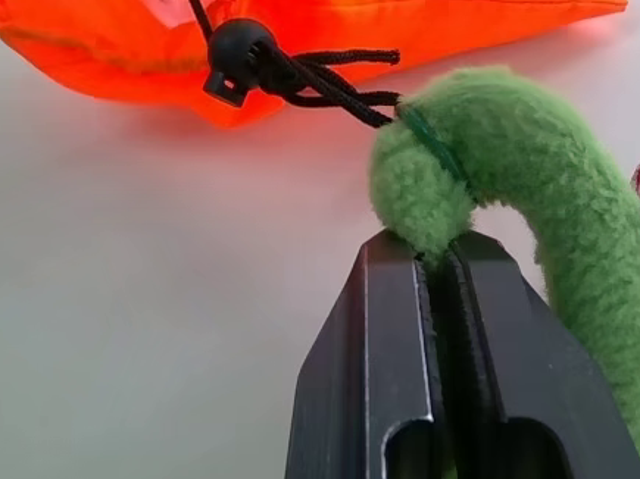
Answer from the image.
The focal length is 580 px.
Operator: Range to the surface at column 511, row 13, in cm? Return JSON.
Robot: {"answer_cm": 18.2}
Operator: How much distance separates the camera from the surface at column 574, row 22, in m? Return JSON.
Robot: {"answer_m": 0.196}
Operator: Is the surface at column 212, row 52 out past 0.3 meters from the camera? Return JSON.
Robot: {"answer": false}
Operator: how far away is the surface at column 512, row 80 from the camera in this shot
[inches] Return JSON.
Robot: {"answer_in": 3.5}
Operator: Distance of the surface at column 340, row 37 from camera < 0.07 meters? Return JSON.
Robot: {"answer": false}
